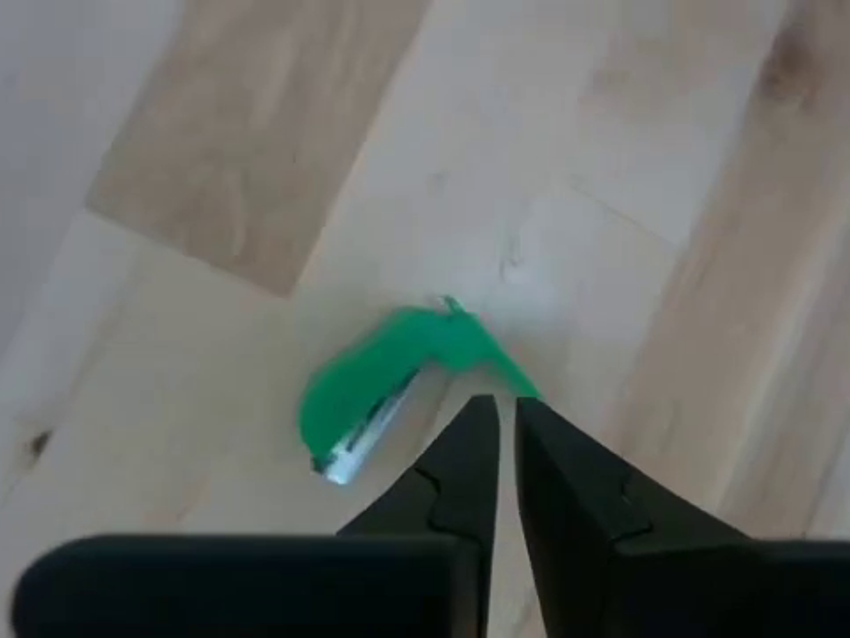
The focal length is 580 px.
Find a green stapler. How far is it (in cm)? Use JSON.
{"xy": [386, 385], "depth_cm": 12.7}
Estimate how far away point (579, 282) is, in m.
0.149
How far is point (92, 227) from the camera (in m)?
0.120
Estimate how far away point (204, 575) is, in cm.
3.6
